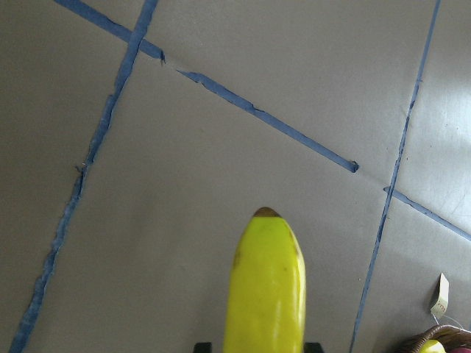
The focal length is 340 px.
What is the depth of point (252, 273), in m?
0.147
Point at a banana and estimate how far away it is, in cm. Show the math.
Pixel: (267, 287)
Endpoints: (230, 279), (305, 284)
Size in the image = sqrt((305 - 230)^2 + (284 - 279)^2) = 75 px
Real size: about 3.3 cm
Distance from the camera = focal length * real size / size in the image = 340 * 3.3 / 75 = 15.0 cm
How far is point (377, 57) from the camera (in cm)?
45.4
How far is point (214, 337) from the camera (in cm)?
33.5
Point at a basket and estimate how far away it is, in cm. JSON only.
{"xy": [453, 337], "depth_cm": 57.8}
